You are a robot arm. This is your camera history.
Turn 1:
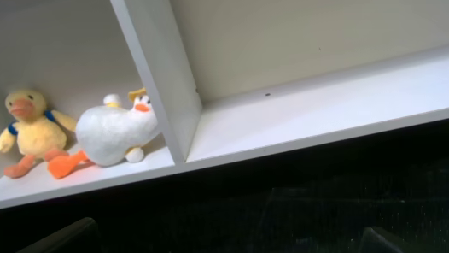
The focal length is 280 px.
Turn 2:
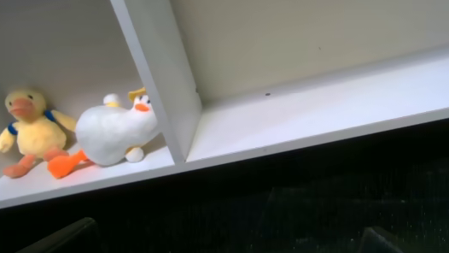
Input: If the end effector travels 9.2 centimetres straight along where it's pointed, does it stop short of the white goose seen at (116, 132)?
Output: Yes
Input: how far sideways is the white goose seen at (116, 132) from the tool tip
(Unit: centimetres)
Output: About 14.5 centimetres to the left, I think.
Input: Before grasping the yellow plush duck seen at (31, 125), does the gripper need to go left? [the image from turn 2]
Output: Yes
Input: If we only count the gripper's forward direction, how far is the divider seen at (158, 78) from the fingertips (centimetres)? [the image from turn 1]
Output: Approximately 21.7 centimetres.
